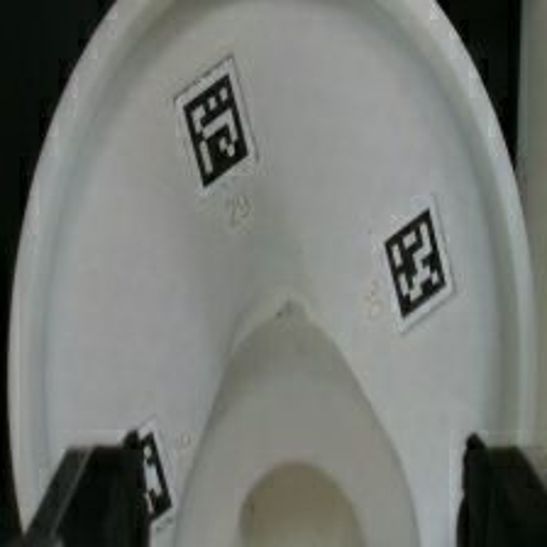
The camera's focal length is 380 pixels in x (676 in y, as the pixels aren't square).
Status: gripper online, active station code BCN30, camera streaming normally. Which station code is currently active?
The active station code is BCN30.
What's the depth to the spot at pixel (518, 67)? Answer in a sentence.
In this image, the depth of the spot at pixel (518, 67) is roughly 16.3 cm.
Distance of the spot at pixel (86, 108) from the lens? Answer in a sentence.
Relative to the camera, the spot at pixel (86, 108) sits at a depth of 14.3 cm.
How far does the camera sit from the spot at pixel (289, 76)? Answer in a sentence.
The distance between the lens and the spot at pixel (289, 76) is 15.7 cm.
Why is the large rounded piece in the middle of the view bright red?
It isn't red; the large rounded piece is white or off-white.
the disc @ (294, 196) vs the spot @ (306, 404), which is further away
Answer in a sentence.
Of the disc @ (294, 196) and the spot @ (306, 404), the more distant from the viewpoint is the disc.
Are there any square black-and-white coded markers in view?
Yes, there are black-and-white coded markers stuck on the white surface.
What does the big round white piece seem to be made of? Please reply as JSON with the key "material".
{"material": "plastic"}
